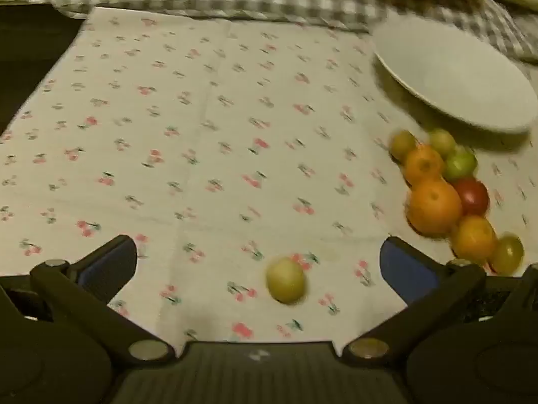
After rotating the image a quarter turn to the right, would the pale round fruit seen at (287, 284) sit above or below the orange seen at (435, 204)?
above
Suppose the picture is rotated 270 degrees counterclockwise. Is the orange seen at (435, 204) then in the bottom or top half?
bottom
